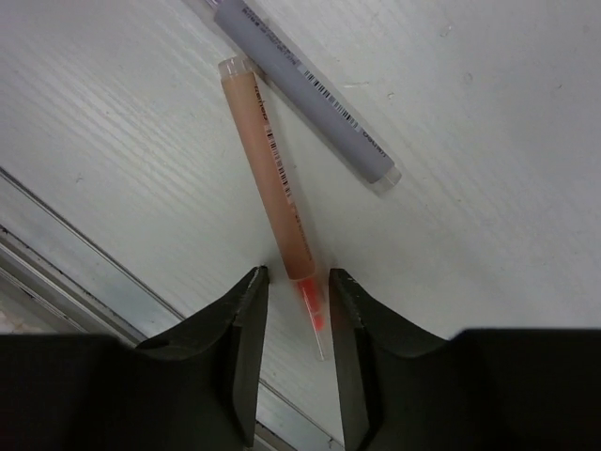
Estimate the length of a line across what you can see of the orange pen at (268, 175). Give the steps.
True span ~ 12.4 cm
Opposite edges: (232, 58), (325, 355)
Apparent span = sqrt((325 - 232)**2 + (355 - 58)**2) = 311 px
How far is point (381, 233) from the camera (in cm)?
14.4
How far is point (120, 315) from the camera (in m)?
0.164
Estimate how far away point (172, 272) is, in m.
0.151
